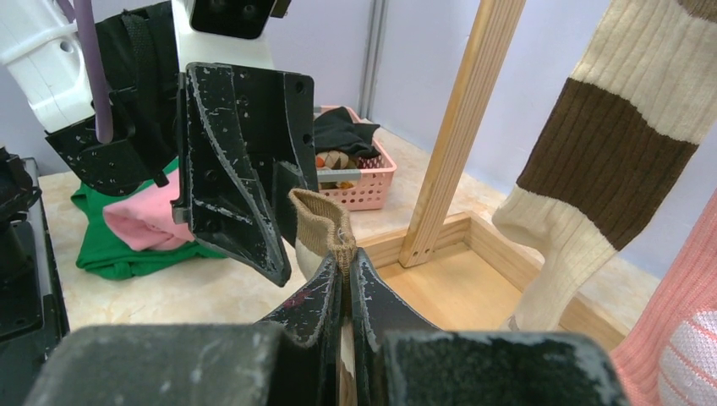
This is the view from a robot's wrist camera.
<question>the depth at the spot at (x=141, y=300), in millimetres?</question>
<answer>411 mm</answer>
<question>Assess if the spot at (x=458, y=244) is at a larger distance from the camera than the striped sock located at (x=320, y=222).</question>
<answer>Yep</answer>
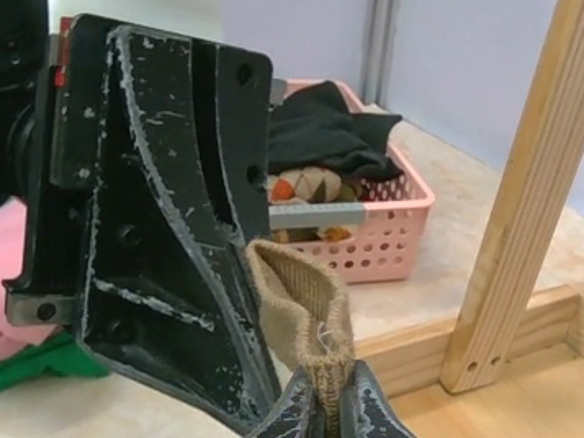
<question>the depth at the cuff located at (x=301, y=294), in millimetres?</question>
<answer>163 mm</answer>
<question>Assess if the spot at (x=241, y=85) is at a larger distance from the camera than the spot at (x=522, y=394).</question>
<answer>Nope</answer>
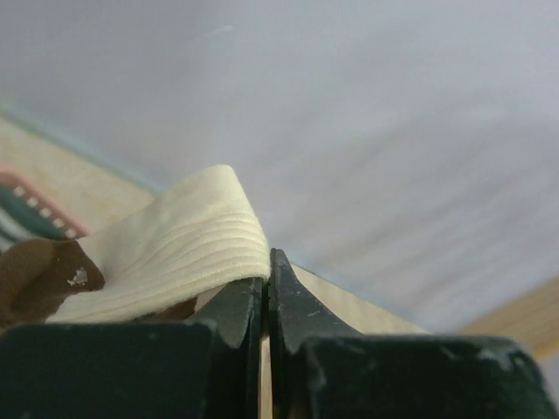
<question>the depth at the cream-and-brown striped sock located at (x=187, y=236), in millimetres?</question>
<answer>152 mm</answer>
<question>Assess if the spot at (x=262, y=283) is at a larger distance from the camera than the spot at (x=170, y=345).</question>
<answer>Yep</answer>
